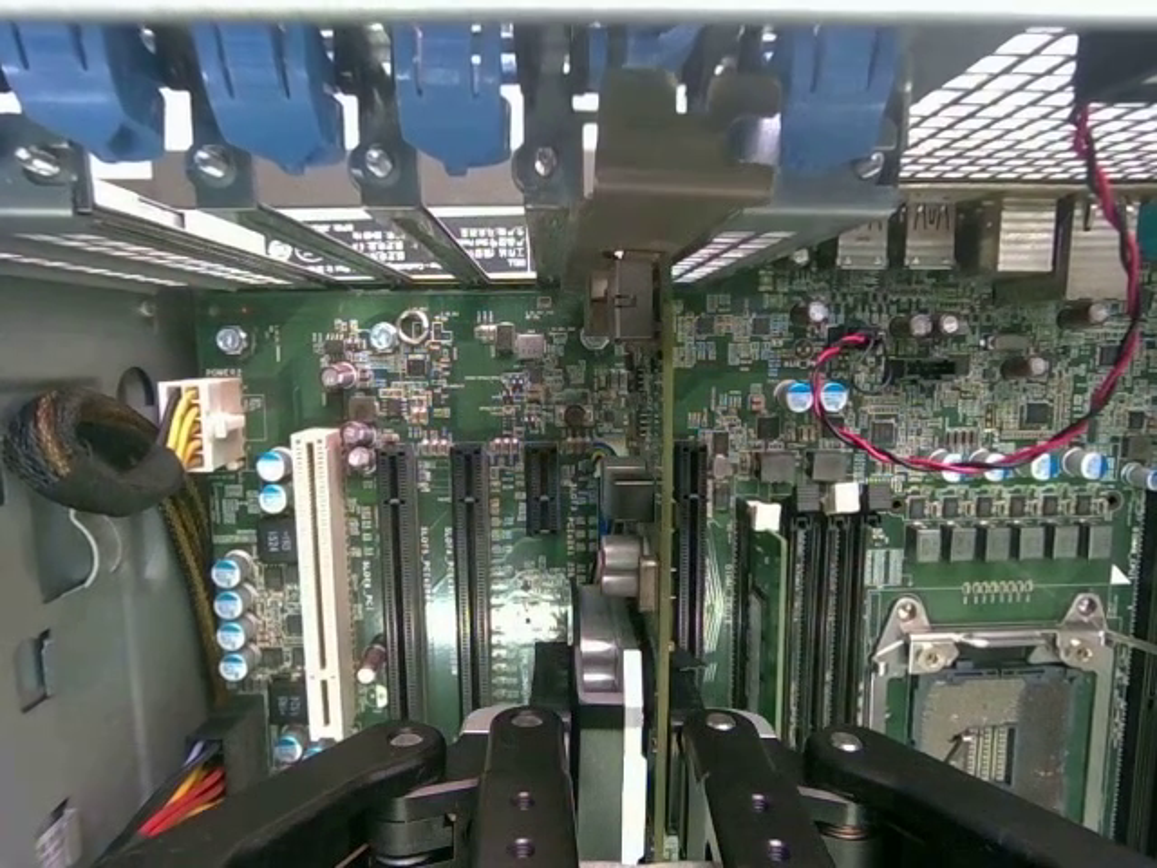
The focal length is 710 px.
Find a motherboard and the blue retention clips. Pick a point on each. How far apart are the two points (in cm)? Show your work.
Motherboard: pixel (489, 360), depth: about 19.9 cm
Blue retention clips: pixel (252, 91), depth: about 7.3 cm
Gap in the image plane: about 1.6 cm
Depth gap = 19.9 - 7.3 = 12.6 cm
Total distance = sqrt(gap in the image plane^2 + depth gap^2) = sqrt(1.6^2 + 12.6^2) = 12.7 cm
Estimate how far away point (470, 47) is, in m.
0.073
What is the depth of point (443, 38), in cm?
7.2
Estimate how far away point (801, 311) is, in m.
0.200
